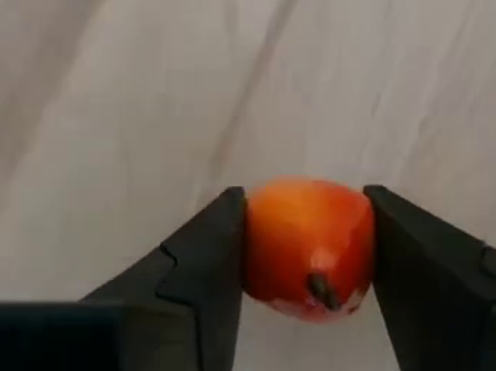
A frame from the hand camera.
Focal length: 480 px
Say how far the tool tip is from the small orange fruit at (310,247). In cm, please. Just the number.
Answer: 2.5
